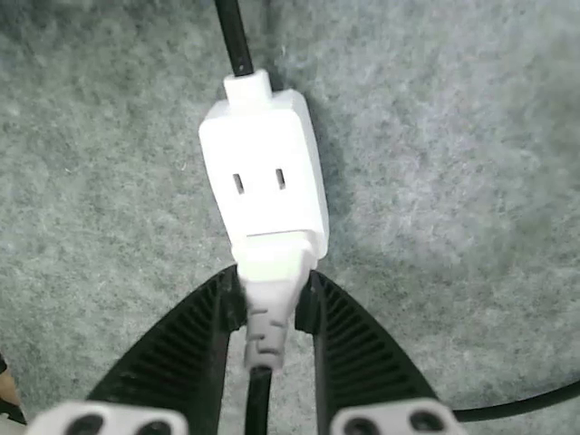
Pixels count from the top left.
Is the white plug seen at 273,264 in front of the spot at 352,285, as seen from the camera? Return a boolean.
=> True
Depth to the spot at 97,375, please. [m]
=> Estimated at 0.198 m.
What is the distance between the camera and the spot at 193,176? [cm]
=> Its depth is about 13.9 cm.
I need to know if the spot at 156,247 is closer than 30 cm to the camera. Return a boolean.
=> True
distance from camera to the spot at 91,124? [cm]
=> Roughly 13.3 cm from the viewpoint.
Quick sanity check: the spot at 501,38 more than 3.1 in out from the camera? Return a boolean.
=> True
